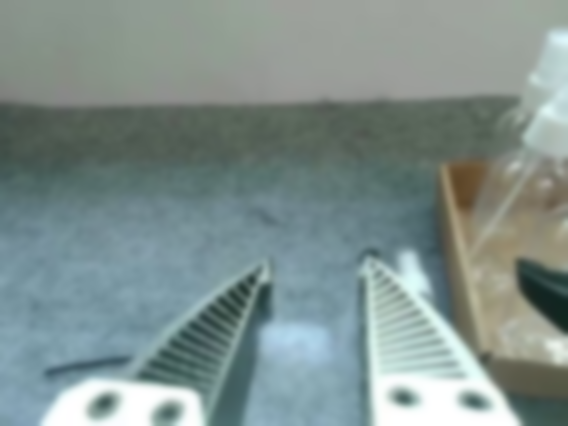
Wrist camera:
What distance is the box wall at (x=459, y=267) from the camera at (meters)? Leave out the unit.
0.234
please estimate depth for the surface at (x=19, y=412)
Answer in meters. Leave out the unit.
0.234
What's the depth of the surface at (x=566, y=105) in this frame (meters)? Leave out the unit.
0.176
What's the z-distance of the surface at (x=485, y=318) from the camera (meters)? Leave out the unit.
0.246
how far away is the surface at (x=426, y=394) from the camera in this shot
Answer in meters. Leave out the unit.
0.073
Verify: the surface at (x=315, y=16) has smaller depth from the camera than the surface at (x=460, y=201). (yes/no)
no
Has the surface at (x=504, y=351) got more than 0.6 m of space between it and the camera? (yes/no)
no
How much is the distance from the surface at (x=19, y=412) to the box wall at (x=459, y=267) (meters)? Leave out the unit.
0.272
